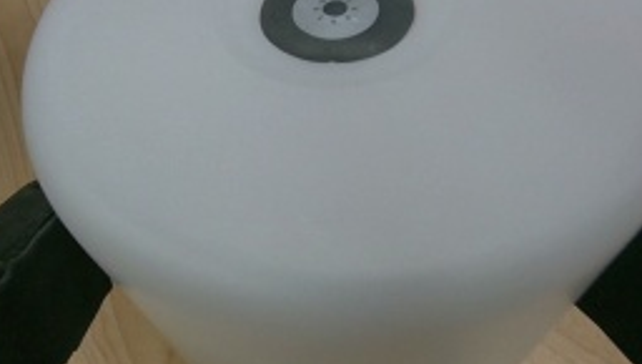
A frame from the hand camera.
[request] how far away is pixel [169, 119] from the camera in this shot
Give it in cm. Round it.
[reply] around 6 cm
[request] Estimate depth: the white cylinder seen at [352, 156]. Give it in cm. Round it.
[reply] around 6 cm
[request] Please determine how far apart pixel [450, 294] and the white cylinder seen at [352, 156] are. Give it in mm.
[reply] around 16 mm
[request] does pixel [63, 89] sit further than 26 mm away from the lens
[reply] yes
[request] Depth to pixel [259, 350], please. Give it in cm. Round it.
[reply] around 6 cm
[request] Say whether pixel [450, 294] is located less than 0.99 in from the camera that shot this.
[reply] no
